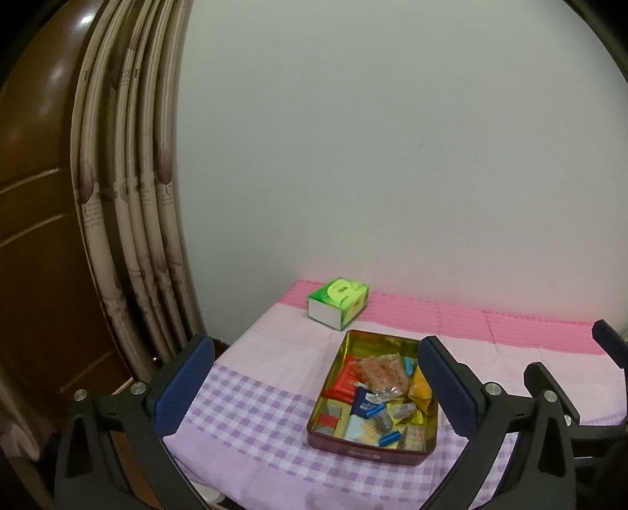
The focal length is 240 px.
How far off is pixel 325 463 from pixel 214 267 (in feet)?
2.63

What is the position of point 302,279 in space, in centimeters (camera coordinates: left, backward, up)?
(3.9, -75.7, -4.7)

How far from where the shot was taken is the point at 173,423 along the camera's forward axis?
0.06 meters

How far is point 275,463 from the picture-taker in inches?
9.53

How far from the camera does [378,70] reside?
44.1 centimetres

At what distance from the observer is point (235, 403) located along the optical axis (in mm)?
334

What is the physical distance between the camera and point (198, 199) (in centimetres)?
79.8

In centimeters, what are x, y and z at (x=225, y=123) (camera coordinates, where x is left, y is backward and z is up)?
(29.0, -64.4, 45.8)

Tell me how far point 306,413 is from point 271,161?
628mm

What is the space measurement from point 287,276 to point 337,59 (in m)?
0.68

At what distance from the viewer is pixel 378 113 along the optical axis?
19.37 inches

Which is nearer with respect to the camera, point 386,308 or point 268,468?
point 268,468

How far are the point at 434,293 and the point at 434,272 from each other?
0.06 metres

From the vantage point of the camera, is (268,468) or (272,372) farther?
(272,372)

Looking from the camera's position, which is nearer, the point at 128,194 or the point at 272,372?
the point at 272,372

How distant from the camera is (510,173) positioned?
419mm

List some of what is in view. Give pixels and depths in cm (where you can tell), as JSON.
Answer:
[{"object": "green tissue pack", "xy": [340, 300], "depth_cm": 52.7}, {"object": "brown wooden door", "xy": [35, 235]}, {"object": "lilac checked cloth", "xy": [255, 432], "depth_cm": 28.9}, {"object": "snacks", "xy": [380, 394], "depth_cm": 33.4}]

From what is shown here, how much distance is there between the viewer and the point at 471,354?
42.2 centimetres
